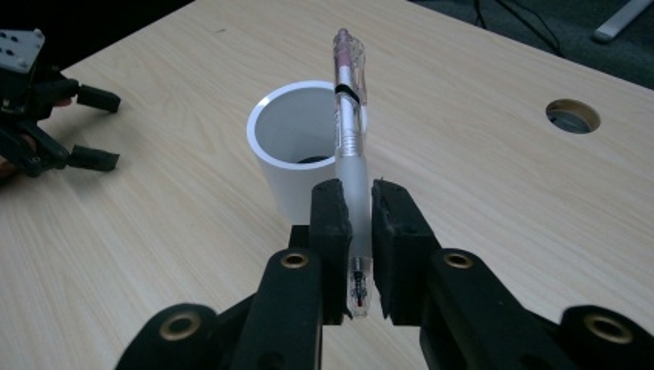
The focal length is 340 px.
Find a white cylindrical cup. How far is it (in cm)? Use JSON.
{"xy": [292, 127], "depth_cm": 28.5}
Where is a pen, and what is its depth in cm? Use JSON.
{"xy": [347, 47], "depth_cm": 16.9}
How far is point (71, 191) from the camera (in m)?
0.343
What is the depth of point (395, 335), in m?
0.242
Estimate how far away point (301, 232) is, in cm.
8.9
